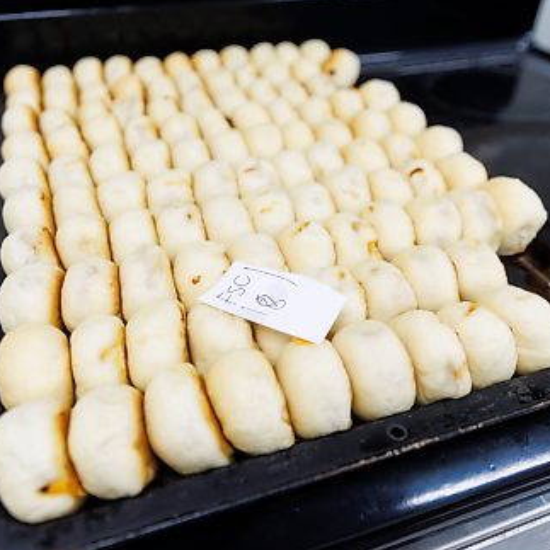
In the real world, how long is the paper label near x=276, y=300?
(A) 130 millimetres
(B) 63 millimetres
(B)

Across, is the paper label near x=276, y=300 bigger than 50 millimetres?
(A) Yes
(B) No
(B)

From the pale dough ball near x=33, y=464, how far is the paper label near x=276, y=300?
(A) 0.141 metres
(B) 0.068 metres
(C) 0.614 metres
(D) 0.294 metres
(A)

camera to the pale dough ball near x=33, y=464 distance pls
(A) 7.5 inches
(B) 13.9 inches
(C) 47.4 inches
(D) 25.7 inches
(B)

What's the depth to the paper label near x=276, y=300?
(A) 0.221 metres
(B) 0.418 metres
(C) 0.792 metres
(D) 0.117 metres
(B)

